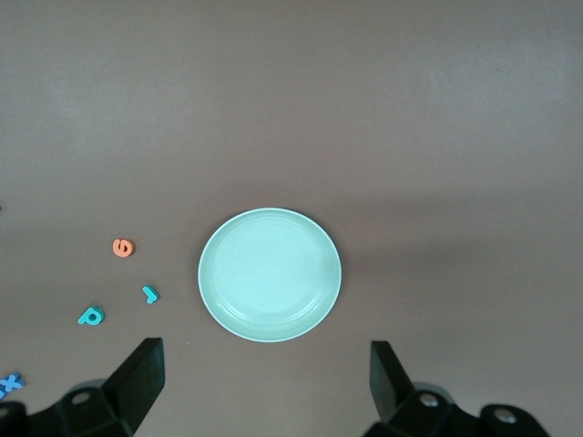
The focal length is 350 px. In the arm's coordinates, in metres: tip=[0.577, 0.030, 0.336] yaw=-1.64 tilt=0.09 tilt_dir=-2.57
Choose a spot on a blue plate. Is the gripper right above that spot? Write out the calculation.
Blue plate: at (270, 272)
Going straight down, the gripper lands at: (270, 219)
Error right in the image: about -0.002 m
Error up in the image: about -0.080 m
Image right, in the arm's axes = (cos(yaw), sin(yaw)) = (cos(-1.64), sin(-1.64)) = (-0.069, -0.998)
Image up, in the arm's axes = (-sin(yaw), cos(yaw)) = (0.998, -0.069)
Move = error right * image right + error up * image up = -0.002 * (-0.069, -0.998) + (-0.080) * (0.998, -0.069) = (-0.080, 0.008) m
Goal = tip + move = (0.577, 0.030) + (-0.080, 0.008) = (0.497, 0.038) m
Distance to move = sqrt((-0.080)^2 + 0.008^2) = 0.080 m
Lined up (within 0.02 m)? 0.080 >= 0.02, so no
